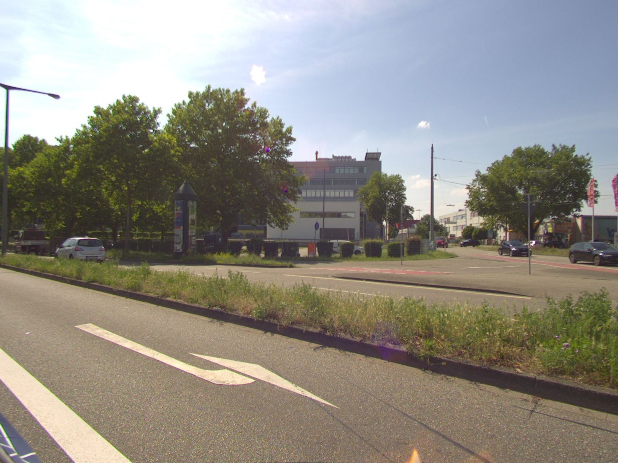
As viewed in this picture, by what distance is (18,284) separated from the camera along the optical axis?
11906 mm

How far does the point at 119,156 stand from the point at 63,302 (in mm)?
24246

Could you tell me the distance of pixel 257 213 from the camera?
3499 cm

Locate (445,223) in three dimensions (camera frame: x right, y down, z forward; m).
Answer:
(13.35, -0.75, 37.94)

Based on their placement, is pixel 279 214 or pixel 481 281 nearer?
pixel 481 281

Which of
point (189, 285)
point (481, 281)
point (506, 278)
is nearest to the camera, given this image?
point (189, 285)

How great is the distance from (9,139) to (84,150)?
350 inches

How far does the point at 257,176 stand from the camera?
114 ft

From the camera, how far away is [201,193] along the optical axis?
107 feet

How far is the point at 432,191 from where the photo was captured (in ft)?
120

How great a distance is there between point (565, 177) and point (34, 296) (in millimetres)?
91486

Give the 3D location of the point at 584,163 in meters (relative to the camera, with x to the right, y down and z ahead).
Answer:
(53.97, -13.13, 76.58)

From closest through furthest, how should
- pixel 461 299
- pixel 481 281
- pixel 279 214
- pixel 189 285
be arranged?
1. pixel 189 285
2. pixel 461 299
3. pixel 481 281
4. pixel 279 214

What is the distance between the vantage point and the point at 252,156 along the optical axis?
34954 mm

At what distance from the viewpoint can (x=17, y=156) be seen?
49.0m

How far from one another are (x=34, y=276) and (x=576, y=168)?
302ft

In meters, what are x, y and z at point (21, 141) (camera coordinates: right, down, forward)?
(-38.10, -11.64, 50.25)

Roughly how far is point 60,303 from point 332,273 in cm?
1199

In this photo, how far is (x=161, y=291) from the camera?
8260mm

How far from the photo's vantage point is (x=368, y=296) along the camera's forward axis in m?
10.2

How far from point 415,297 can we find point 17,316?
28.3 feet

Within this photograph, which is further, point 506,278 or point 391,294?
point 506,278

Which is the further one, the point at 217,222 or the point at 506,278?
the point at 217,222
